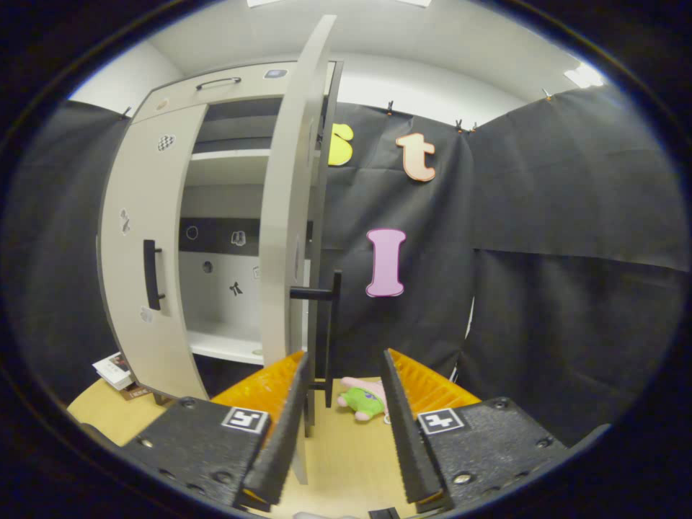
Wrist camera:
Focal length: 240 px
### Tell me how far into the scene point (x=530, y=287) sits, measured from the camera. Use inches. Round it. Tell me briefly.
In this image, the depth of point (x=530, y=287) is roughly 14 in.

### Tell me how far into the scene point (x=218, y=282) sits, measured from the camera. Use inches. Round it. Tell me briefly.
In this image, the depth of point (x=218, y=282) is roughly 14 in.

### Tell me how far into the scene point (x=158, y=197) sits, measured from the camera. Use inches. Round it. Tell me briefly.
In this image, the depth of point (x=158, y=197) is roughly 6 in.

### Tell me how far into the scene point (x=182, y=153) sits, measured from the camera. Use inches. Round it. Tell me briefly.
In this image, the depth of point (x=182, y=153) is roughly 6 in.

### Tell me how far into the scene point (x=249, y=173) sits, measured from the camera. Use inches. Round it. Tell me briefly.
In this image, the depth of point (x=249, y=173) is roughly 10 in.

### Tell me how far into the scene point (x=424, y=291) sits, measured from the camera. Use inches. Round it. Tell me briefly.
In this image, the depth of point (x=424, y=291) is roughly 19 in.

